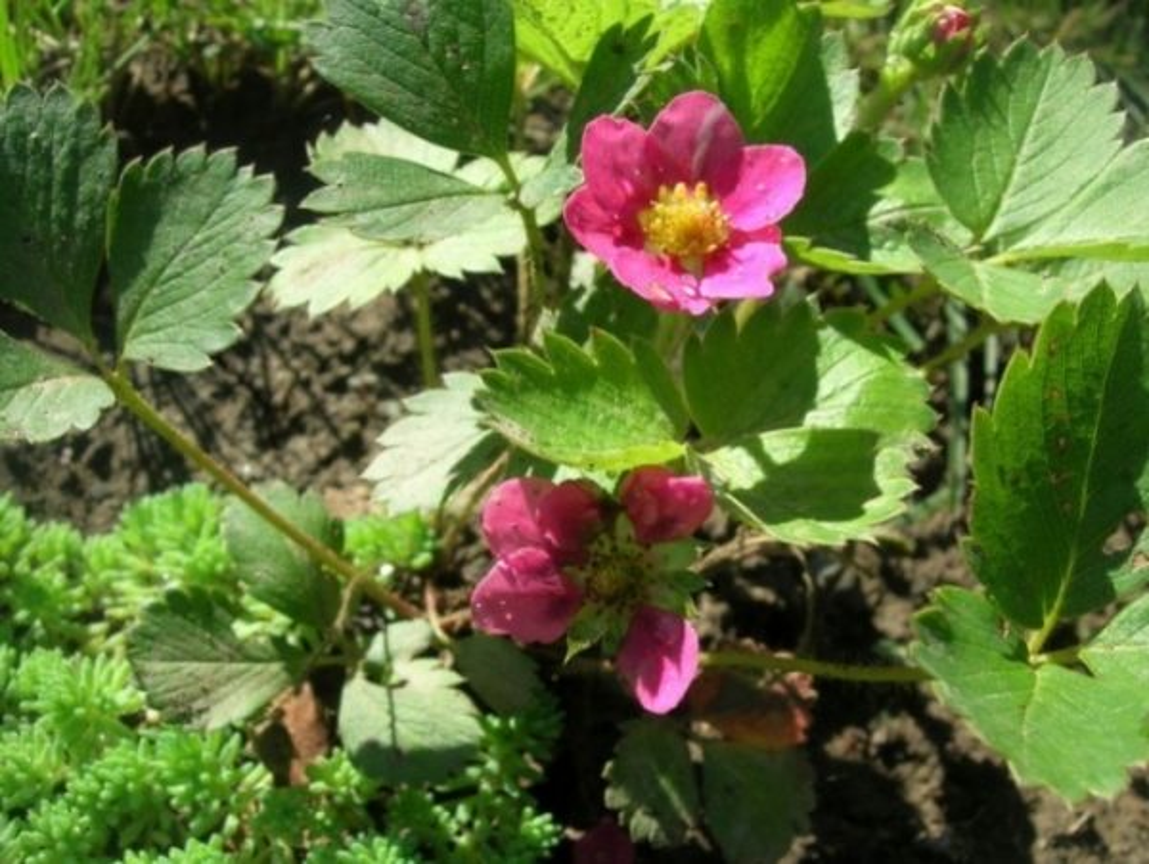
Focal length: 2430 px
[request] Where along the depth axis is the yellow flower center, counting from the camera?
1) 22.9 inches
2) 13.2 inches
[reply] 2)
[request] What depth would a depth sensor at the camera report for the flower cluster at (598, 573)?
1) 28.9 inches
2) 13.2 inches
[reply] 2)
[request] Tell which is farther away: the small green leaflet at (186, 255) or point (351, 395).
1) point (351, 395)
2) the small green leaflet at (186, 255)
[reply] 1)
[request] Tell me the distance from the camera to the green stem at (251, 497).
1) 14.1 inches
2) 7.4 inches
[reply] 1)
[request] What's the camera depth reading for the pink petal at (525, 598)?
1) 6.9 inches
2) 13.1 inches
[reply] 2)
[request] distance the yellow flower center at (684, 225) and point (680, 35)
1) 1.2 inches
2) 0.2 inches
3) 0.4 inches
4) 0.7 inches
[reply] 1)
